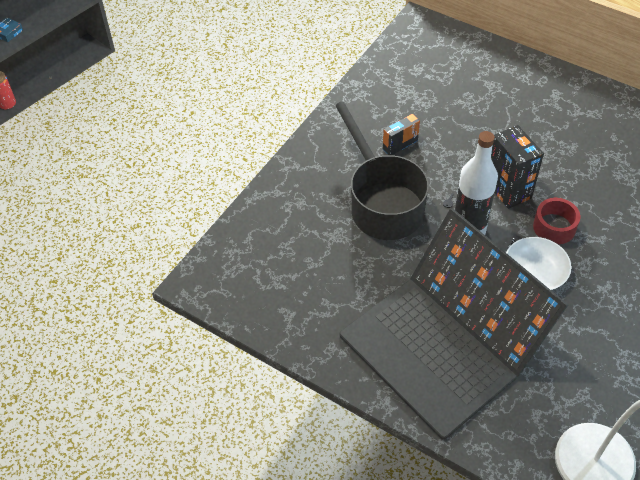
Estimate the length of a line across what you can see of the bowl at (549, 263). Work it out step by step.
Actual size ≈ 12.9 cm
Edge pixels: (521, 239), (567, 278)
Size in the image = sqrt((567 - 521)^2 + (278 - 239)^2) = 60 px
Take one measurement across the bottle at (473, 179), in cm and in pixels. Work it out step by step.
Actual size ≈ 7.3 cm
Edge pixels: (460, 177), (495, 184)
Size in the image = sqrt((495 - 460)^2 + (184 - 177)^2) = 36 px
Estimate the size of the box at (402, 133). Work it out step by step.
Actual size ≈ 9.7 cm
Edge pixels: (383, 144), (419, 125)
Size in the image = sqrt((419 - 383)^2 + (144 - 125)^2) = 41 px
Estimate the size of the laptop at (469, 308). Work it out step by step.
Actual size ≈ 34.6 cm
Edge pixels: (395, 391), (513, 260)
Size in the image = sqrt((513 - 395)^2 + (391 - 260)^2) = 176 px
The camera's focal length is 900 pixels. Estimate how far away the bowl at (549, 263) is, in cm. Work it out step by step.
Distance from the camera = focal length * actual size / size in the image = 900 * 12.9 / 60 = 193.5 cm
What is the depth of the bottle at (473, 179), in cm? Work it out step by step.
Distance from the camera = focal length * actual size / size in the image = 900 * 7.3 / 36 = 182.5 cm
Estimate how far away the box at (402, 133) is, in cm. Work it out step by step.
Distance from the camera = focal length * actual size / size in the image = 900 * 9.7 / 41 = 212.9 cm
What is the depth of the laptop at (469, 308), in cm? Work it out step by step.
Distance from the camera = focal length * actual size / size in the image = 900 * 34.6 / 176 = 176.9 cm
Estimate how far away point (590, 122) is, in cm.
221.2
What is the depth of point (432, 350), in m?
1.826
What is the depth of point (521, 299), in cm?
175.9
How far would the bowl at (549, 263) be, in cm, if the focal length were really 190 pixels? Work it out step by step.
Distance from the camera = focal length * actual size / size in the image = 190 * 12.9 / 60 = 40.9 cm
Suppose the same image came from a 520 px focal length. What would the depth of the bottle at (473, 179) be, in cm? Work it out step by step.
Distance from the camera = focal length * actual size / size in the image = 520 * 7.3 / 36 = 105.4 cm
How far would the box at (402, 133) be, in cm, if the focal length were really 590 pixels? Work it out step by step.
Distance from the camera = focal length * actual size / size in the image = 590 * 9.7 / 41 = 139.6 cm
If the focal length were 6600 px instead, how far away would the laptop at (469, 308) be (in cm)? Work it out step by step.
Distance from the camera = focal length * actual size / size in the image = 6600 * 34.6 / 176 = 1297.5 cm
